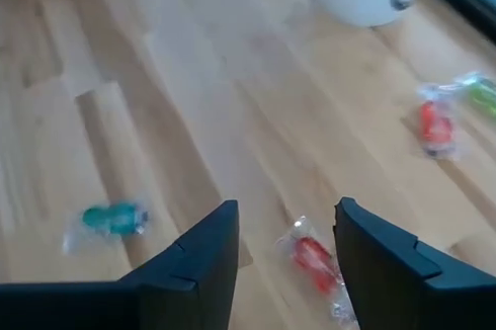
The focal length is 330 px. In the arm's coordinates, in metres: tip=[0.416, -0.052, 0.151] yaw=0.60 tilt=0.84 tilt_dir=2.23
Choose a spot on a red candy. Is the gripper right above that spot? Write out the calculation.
Red candy: at (314, 261)
Going straight down, the gripper lands at: (287, 277)
Offset right in the picture ≈ 0.021 m
Offset up in the picture ≈ 0.011 m
Picture right, in the arm's axes = (cos(yaw), sin(yaw)) = (cos(0.60), sin(0.60)) = (0.825, 0.565)
Picture up, in the arm's axes = (-sin(yaw), cos(yaw)) = (-0.565, 0.825)
Move = offset right × picture right + offset up × picture up = 0.021 × (0.825, 0.565) + 0.011 × (-0.565, 0.825) = (0.011, 0.021) m
New position = tip + move = (0.416, -0.052) + (0.011, 0.021) = (0.427, -0.031) m
Length of the move = √(0.011² + 0.021²) = 0.024 m
Lined up (within 0.02 m)? 0.024 ≥ 0.02, so no
